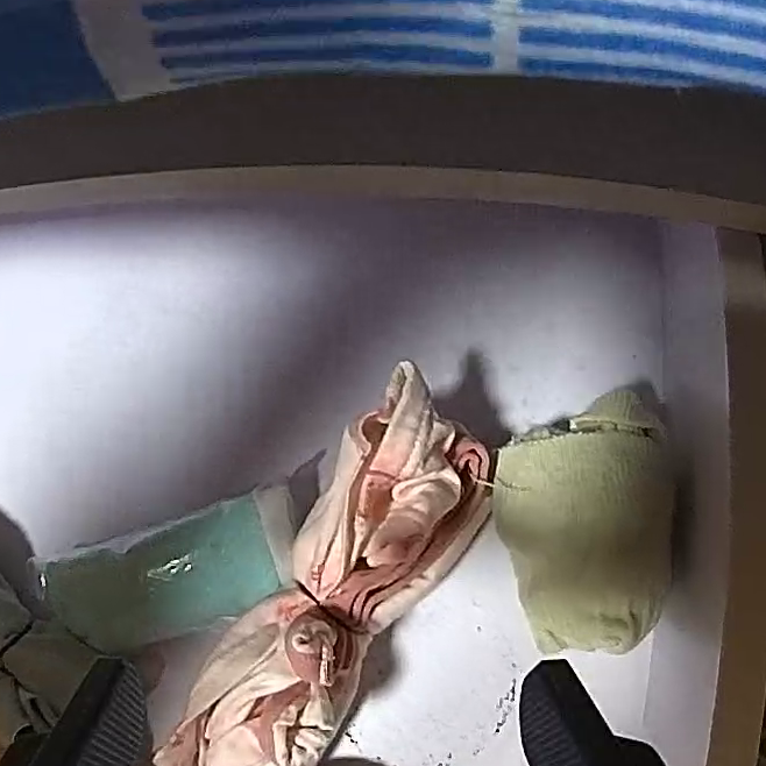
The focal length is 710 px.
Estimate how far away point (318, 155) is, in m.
0.17
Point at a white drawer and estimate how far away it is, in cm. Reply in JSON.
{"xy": [126, 366], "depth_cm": 28.5}
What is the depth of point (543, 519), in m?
0.21
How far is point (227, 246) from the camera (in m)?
0.29
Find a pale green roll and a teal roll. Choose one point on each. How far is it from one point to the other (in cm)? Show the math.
Pale green roll: at (591, 540), depth ≈ 20.7 cm
Teal roll: at (172, 575), depth ≈ 24.4 cm
Offset across the image ≈ 13.6 cm
Depth offset = 24.4 - 20.7 = 3.7 cm
Total distance = √(offset across the image² + depth offset²) = √(13.6² + 3.7²) = 14.1 cm
